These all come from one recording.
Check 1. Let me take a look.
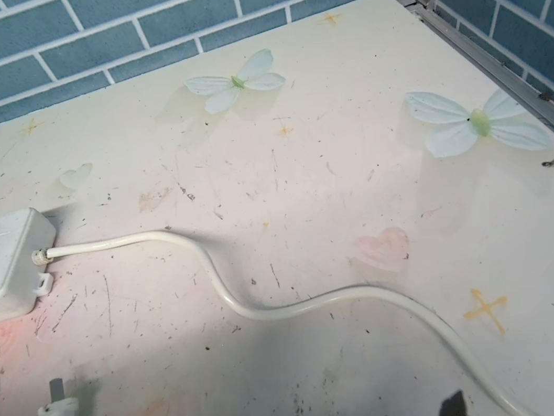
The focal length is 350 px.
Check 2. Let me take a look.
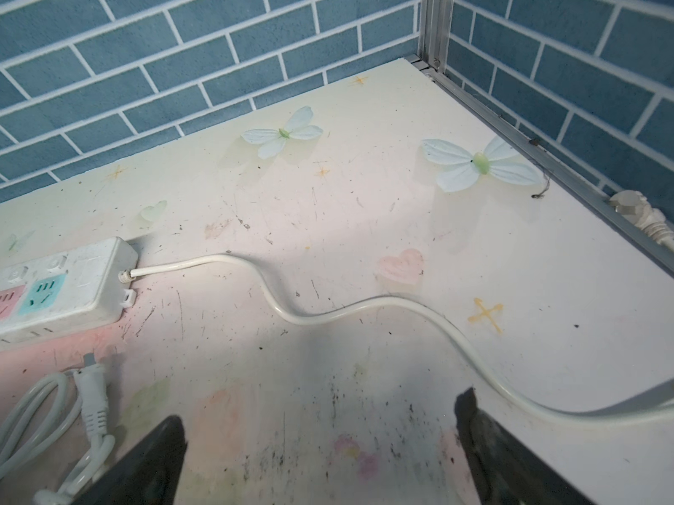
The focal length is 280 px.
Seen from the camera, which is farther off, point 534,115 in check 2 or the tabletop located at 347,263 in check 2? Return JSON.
{"answer": "point 534,115 in check 2"}

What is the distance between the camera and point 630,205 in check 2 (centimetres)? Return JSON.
{"answer_cm": 27.2}

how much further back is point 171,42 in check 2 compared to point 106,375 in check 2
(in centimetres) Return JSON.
{"answer_cm": 15.8}

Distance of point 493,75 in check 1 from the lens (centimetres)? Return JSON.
{"answer_cm": 32.7}

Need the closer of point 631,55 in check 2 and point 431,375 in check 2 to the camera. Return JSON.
{"answer": "point 431,375 in check 2"}

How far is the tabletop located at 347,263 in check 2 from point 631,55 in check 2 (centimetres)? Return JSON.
{"answer_cm": 28.7}

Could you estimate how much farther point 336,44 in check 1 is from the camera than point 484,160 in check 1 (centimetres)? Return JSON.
{"answer_cm": 14.2}

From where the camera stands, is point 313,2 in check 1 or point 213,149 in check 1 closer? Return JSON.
{"answer": "point 213,149 in check 1"}

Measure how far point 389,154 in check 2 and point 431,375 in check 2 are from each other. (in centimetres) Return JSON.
{"answer_cm": 22.5}

